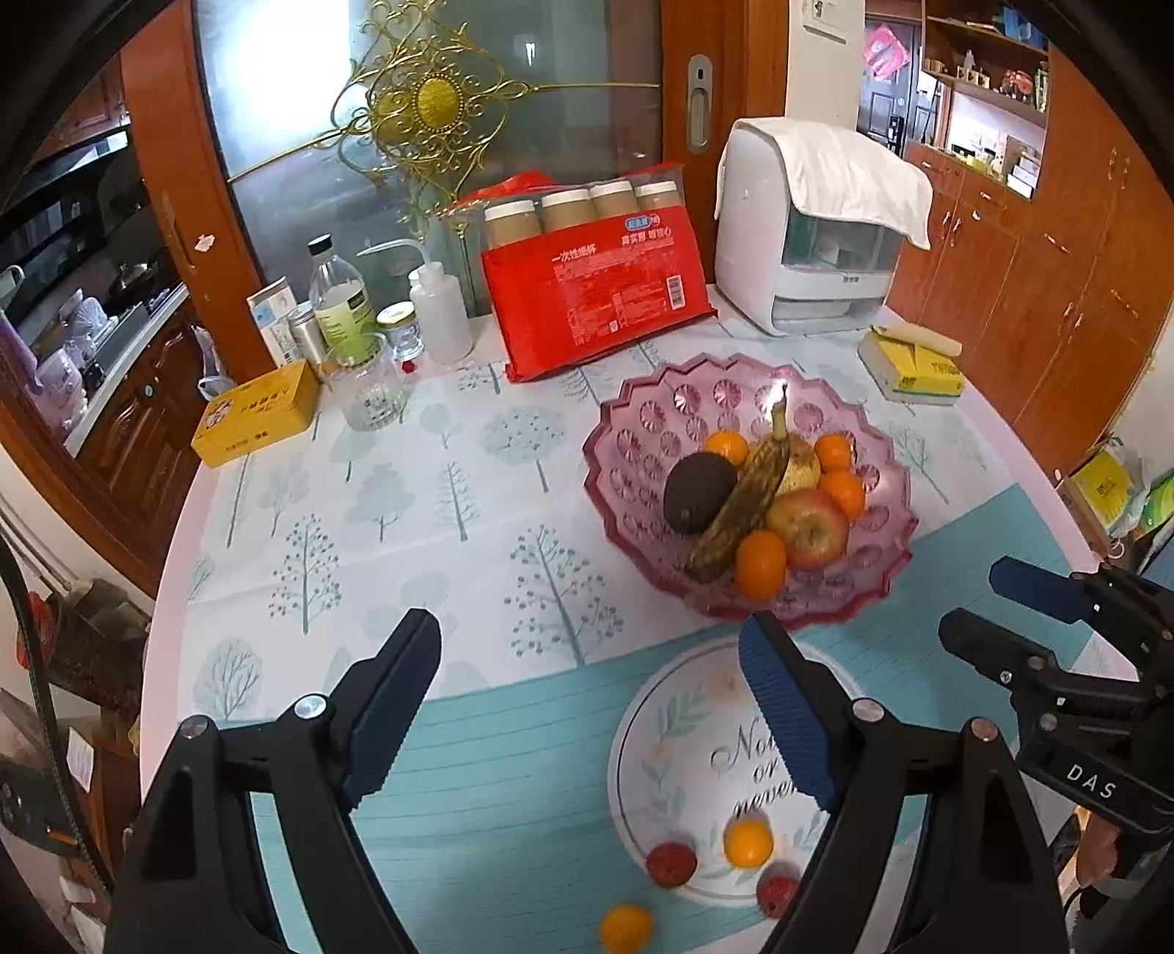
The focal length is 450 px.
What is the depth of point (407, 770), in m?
0.263
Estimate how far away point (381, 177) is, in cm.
44.8
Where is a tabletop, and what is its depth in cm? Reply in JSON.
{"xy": [439, 514], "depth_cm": 40.0}
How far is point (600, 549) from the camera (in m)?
0.372
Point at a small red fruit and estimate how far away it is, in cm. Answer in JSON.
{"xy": [672, 865], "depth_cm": 20.0}
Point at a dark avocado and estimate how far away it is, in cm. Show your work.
Position in the image: (698, 489)
Edges: (667, 477), (720, 507)
Size in pixels = sqrt((720 - 667)^2 + (507 - 477)^2) = 61 px
Actual size: about 4.8 cm
Distance = focal length * actual size / size in pixels = 450 * 4.8 / 61 = 35.4 cm
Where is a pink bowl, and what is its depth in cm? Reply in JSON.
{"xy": [646, 410], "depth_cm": 39.9}
